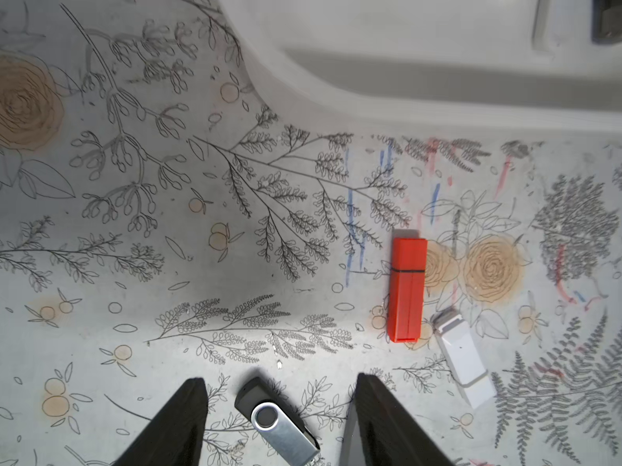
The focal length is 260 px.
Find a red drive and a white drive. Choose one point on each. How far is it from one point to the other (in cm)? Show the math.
Red drive: pixel (407, 285), depth ≈ 14.5 cm
White drive: pixel (464, 358), depth ≈ 15.5 cm
Gap across the image ≈ 5.7 cm
Depth gap = 15.5 − 14.5 = 1.0 cm
Straight-line distance = √(gap across the image² + depth gap²) = √(5.7² + 1.0²) = 5.8 cm
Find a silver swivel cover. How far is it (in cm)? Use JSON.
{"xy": [276, 421], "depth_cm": 14.1}
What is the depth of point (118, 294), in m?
0.134
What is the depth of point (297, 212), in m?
0.141
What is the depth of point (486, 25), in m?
0.139
